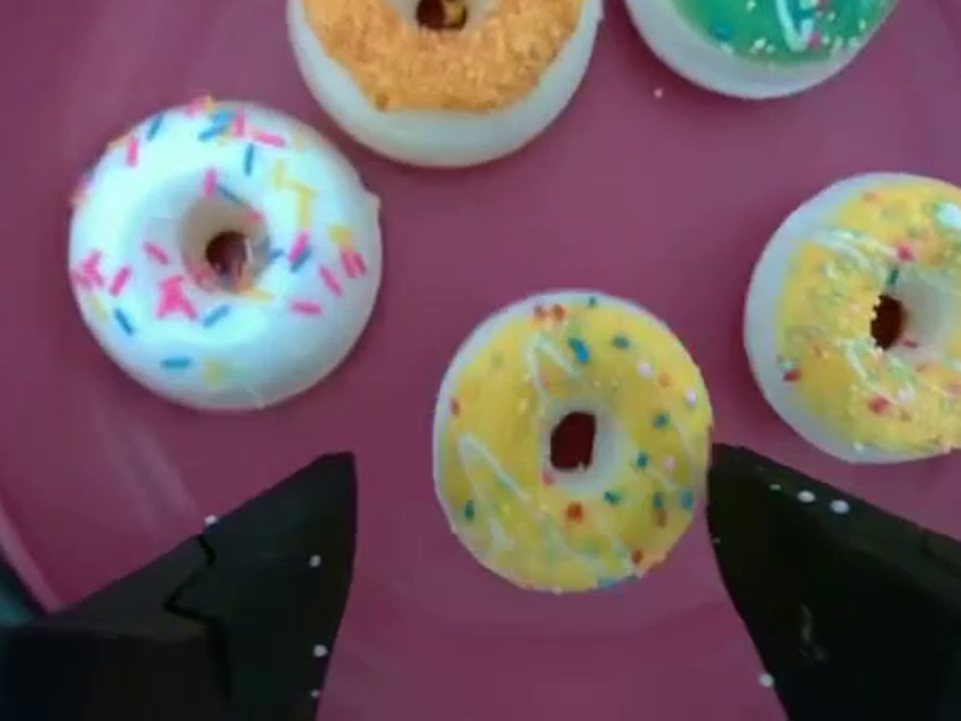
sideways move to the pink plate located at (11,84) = Left 7.8 centimeters
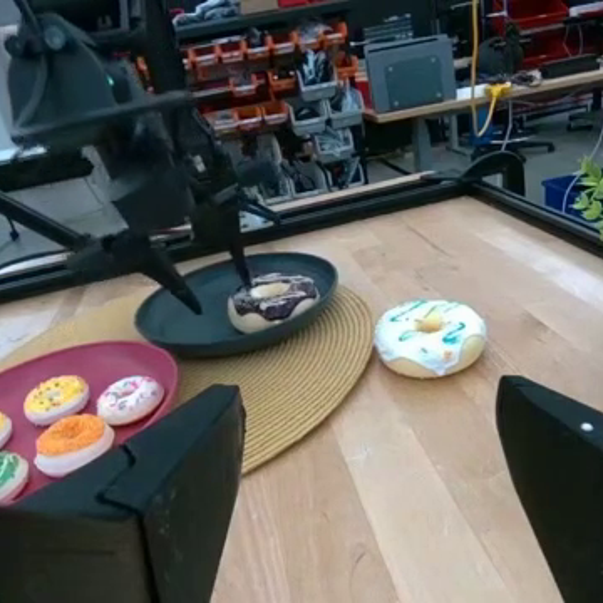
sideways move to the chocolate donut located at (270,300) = Left 5.4 centimeters
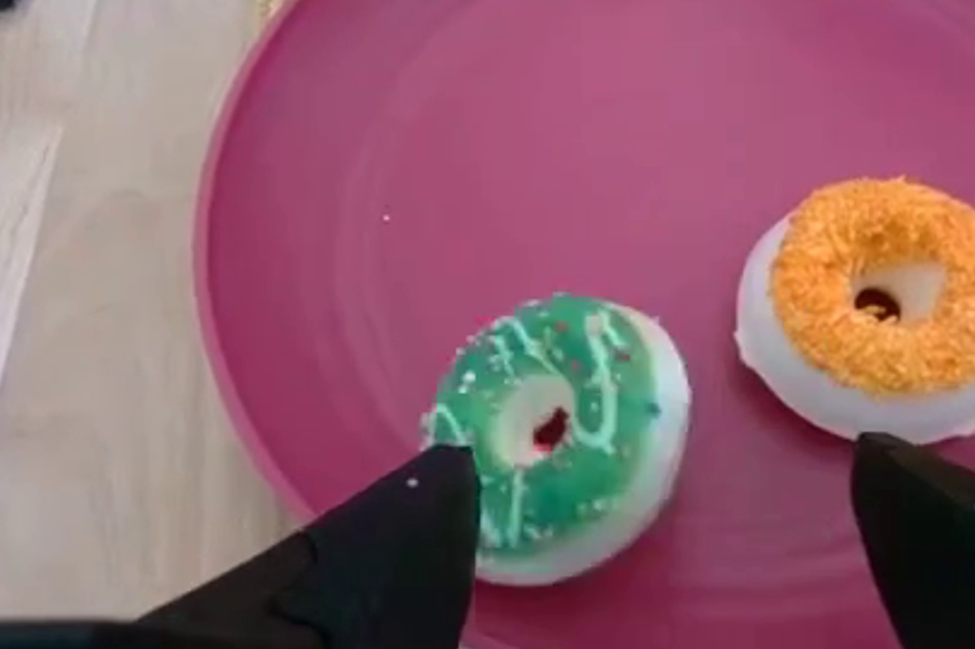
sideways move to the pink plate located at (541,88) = Left 2.3 centimeters
